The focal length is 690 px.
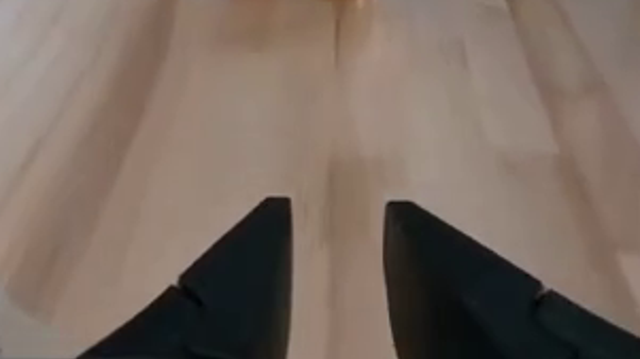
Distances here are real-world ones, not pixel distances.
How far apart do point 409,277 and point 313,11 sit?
440 millimetres

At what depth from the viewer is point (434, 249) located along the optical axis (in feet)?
0.289

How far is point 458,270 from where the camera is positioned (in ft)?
0.267

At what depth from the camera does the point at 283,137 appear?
0.386m

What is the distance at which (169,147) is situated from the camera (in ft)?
1.212

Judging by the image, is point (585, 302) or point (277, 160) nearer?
point (585, 302)

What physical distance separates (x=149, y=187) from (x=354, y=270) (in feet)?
0.363

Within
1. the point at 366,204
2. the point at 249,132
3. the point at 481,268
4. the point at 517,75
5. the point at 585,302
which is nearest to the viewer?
the point at 481,268

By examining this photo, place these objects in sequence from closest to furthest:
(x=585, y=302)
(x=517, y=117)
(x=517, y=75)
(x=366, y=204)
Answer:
1. (x=585, y=302)
2. (x=366, y=204)
3. (x=517, y=117)
4. (x=517, y=75)

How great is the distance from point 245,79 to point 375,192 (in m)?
0.124

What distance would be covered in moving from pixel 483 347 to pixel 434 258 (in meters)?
0.017

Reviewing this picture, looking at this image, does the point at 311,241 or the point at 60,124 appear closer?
the point at 311,241

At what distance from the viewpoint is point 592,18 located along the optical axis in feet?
1.778

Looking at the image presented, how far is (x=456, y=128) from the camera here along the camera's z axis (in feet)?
1.343

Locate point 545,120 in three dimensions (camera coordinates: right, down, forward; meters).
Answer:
(0.136, -0.037, 0.424)

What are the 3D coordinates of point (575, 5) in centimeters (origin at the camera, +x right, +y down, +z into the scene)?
(20.6, -14.2, 55.7)

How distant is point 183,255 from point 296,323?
0.061 metres

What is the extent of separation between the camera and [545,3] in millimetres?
556

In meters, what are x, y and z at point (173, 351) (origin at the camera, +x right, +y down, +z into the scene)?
(-0.013, 0.015, 0.062)

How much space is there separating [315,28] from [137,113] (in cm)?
15.8

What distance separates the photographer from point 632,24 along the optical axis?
53.7 centimetres

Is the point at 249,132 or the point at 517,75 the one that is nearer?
the point at 249,132

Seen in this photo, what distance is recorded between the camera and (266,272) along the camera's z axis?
0.080 meters
